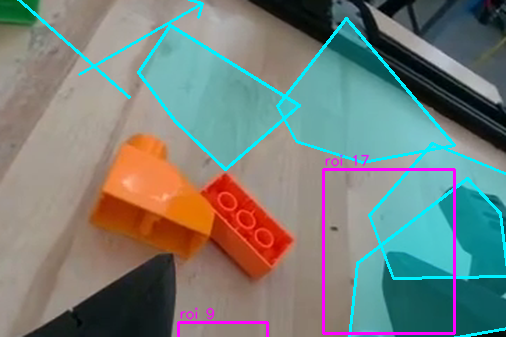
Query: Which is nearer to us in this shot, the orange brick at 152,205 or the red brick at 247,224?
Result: The orange brick.
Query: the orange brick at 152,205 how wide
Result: 6 cm.
